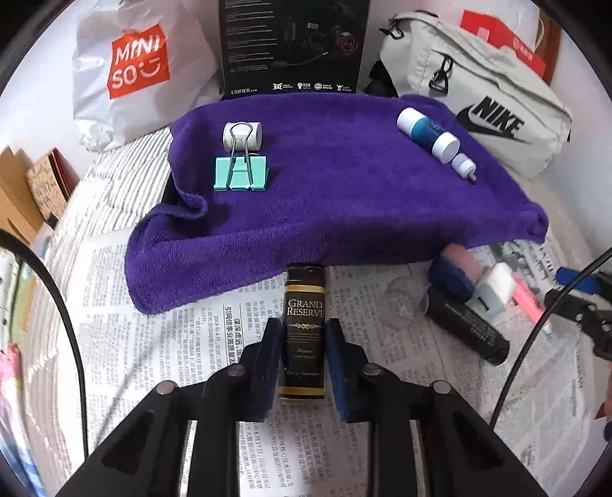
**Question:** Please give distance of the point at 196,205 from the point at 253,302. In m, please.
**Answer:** 0.074

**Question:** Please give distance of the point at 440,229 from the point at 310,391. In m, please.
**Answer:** 0.119

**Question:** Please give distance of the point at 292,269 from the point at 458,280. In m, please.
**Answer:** 0.105

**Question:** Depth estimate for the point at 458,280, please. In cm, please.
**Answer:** 12.5

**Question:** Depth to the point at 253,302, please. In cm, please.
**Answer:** 13.4

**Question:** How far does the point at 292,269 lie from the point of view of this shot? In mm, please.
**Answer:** 130

